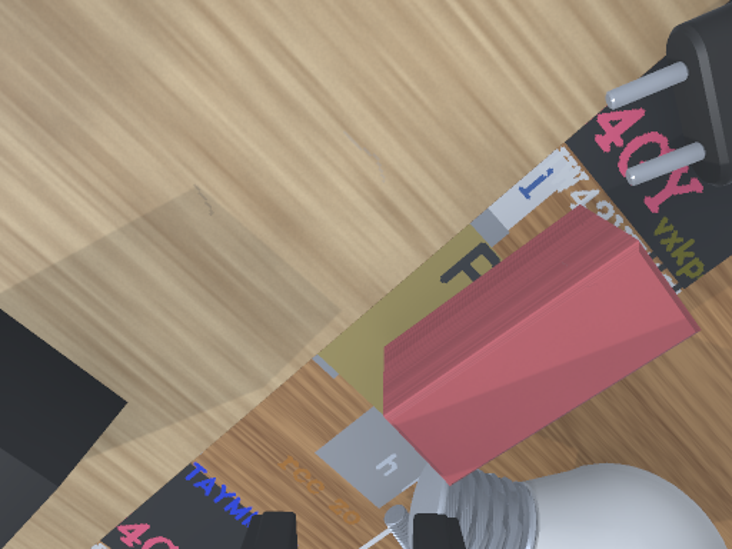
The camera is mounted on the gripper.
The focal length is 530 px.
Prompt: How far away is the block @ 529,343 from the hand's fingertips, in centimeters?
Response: 5.7

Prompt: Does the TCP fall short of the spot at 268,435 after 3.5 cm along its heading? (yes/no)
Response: yes

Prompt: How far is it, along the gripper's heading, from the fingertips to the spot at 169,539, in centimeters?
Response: 5.0

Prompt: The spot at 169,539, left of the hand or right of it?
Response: left

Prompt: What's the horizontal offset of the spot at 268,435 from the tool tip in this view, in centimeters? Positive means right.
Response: -2.9

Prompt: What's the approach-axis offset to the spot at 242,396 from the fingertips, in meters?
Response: 0.050

